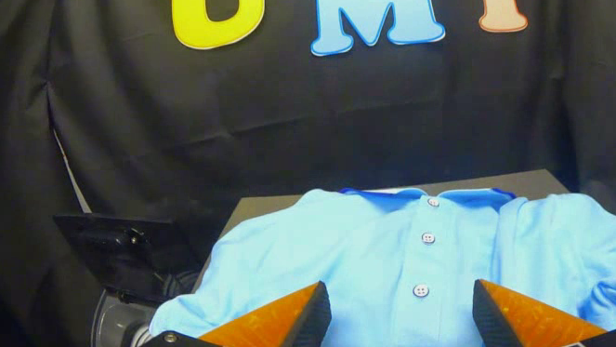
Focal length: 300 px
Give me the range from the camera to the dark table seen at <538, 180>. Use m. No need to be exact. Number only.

0.28

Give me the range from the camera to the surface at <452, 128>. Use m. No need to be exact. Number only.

0.78

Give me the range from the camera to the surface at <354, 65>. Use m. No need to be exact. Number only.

0.74

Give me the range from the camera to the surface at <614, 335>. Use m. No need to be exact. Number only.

0.05

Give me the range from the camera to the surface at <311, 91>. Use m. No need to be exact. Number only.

0.78

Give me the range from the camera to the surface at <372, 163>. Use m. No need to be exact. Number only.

0.85

